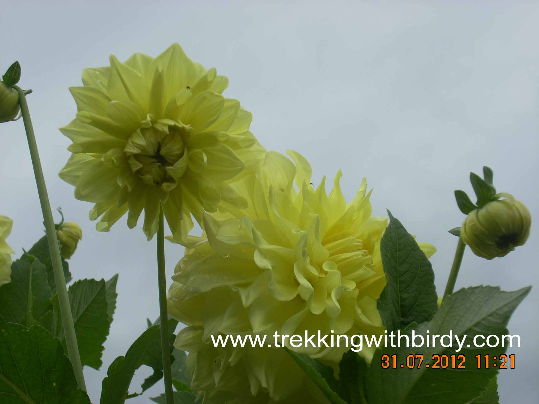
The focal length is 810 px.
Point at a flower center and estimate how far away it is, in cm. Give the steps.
Pixel: (158, 151)
Edge pixels: (143, 181), (174, 121)
Apparent span = √((174 - 143)² + (181 - 121)²) = 68 px
True span ≈ 4.6 cm
Depth = focal length · true span / apparent span = 810 · 4.6 / 68 = 54.8 cm
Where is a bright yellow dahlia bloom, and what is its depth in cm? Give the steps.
Pixel: (156, 142)
Edge pixels: (61, 131), (262, 150)
Apparent span = √((262 - 61)² + (150 - 131)²) = 202 px
True span ≈ 13.8 cm
Depth = focal length · true span / apparent span = 810 · 13.8 / 202 = 55.3 cm
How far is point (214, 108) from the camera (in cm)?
54.5
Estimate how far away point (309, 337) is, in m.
0.522
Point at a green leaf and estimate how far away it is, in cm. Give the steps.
Pixel: (405, 279)
Edge pixels: (388, 210), (410, 322)
Apparent span = √((410 - 388)² + (322 - 210)²) = 114 px
True span ≈ 7.6 cm
Depth = focal length · true span / apparent span = 810 · 7.6 / 114 = 54.0 cm
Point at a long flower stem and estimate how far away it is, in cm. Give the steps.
Pixel: (51, 245)
Edge pixels: (19, 87), (84, 389)
Apparent span = √((84 - 19)² + (389 - 87)²) = 309 px
True span ≈ 21.7 cm
Depth = focal length · true span / apparent span = 810 · 21.7 / 309 = 56.9 cm
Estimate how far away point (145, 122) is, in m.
0.547
